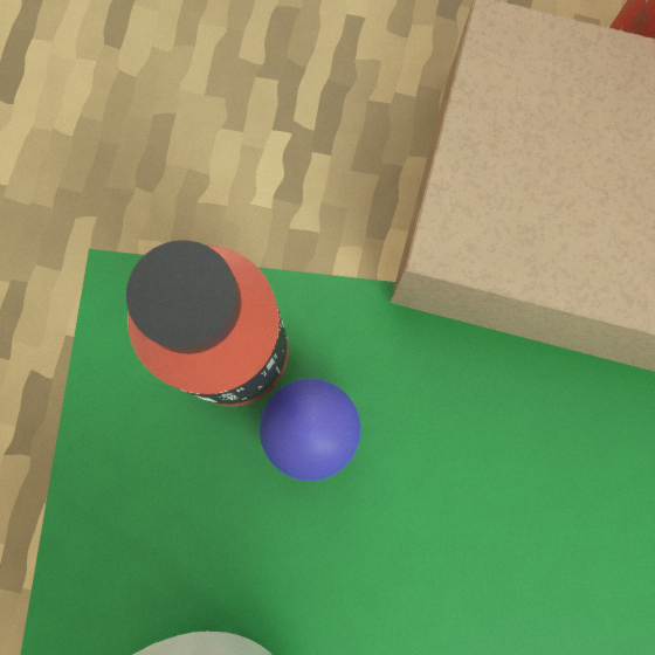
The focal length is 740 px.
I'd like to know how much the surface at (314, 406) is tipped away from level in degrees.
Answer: About 24°.
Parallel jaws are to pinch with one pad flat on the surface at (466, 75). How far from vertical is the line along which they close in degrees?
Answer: About 0°.
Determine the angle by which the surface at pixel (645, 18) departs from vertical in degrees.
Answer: About 0°.
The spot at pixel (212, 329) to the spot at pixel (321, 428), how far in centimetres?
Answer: About 9 cm.
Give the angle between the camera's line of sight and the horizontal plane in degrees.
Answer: About 81°.
